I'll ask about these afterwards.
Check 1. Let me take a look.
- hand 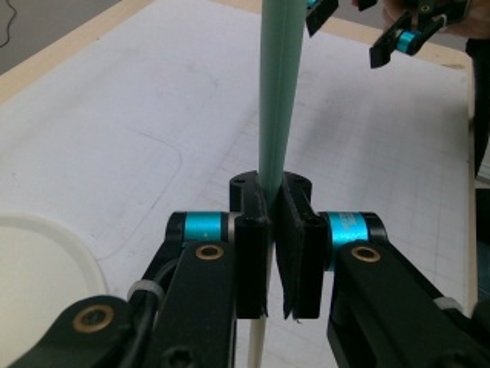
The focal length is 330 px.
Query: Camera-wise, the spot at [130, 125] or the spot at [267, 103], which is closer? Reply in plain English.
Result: I'd say the spot at [267, 103].
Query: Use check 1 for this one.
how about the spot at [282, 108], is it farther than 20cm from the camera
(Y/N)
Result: N
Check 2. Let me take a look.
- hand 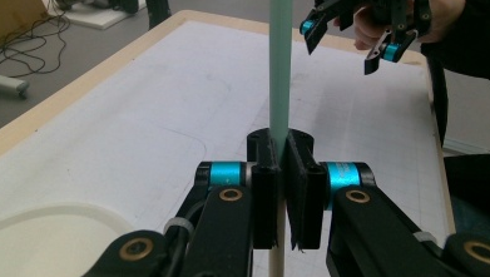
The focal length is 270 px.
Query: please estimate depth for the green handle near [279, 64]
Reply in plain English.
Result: About 9.1cm from the camera.
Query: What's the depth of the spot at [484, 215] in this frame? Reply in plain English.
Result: It's about 35.2cm away.
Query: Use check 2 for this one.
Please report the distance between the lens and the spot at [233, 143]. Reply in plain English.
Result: About 35.1cm from the camera.
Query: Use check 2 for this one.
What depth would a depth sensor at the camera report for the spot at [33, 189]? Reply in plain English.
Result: It's about 29.6cm away.
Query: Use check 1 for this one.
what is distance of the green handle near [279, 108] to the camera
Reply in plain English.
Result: It's roughly 8.1cm from the lens.
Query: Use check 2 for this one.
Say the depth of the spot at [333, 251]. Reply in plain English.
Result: 7.7cm or so.
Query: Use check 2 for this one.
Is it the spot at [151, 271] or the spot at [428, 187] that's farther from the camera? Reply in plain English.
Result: It's the spot at [428, 187].
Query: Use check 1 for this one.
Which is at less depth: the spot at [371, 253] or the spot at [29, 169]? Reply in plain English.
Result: It looks like the spot at [371, 253] is nearer.
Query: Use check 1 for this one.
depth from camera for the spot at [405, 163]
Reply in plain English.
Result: Looks like 36.3cm.
